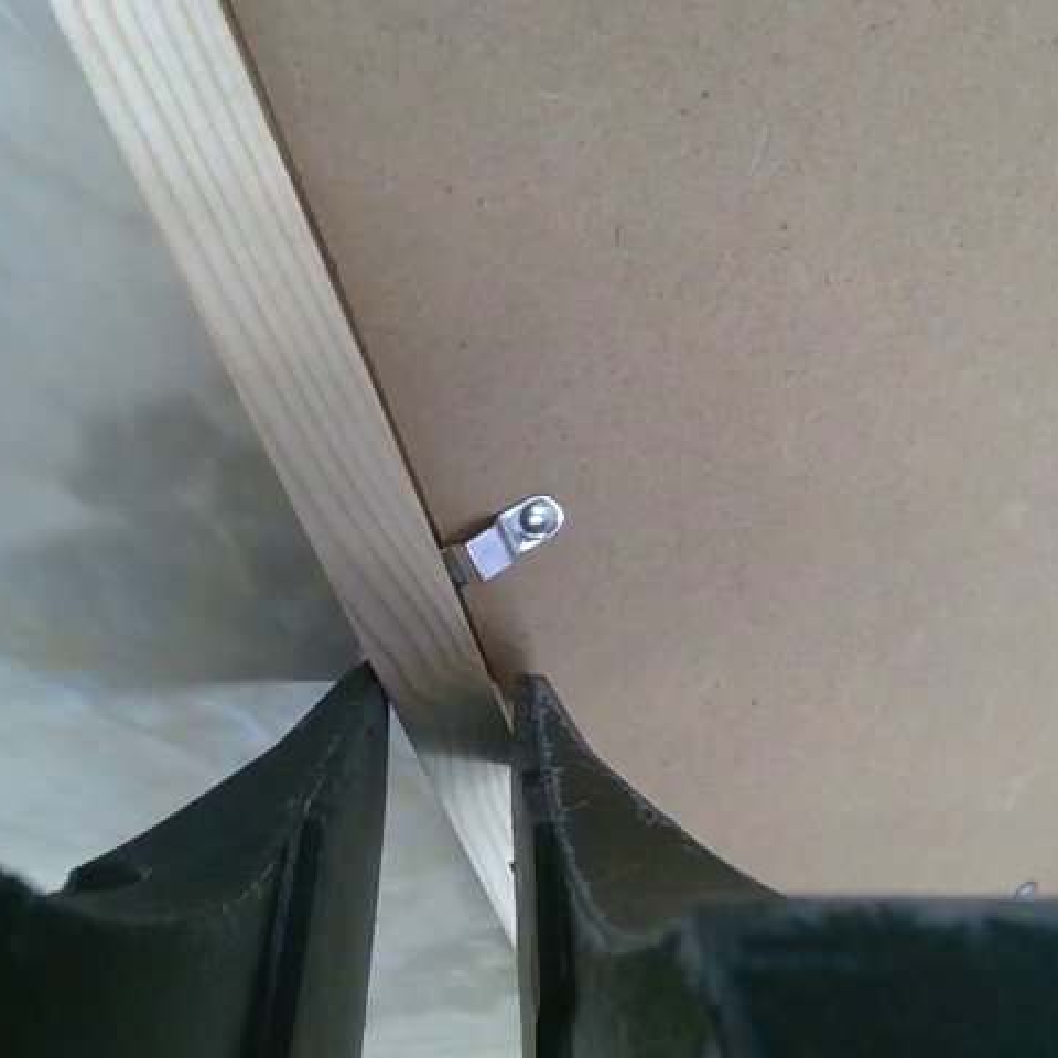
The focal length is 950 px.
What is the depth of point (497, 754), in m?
0.105
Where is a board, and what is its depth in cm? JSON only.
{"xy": [904, 296], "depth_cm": 13.7}
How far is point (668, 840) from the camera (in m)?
0.081
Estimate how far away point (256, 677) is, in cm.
14.8
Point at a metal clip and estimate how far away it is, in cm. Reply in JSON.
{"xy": [530, 523], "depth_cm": 13.7}
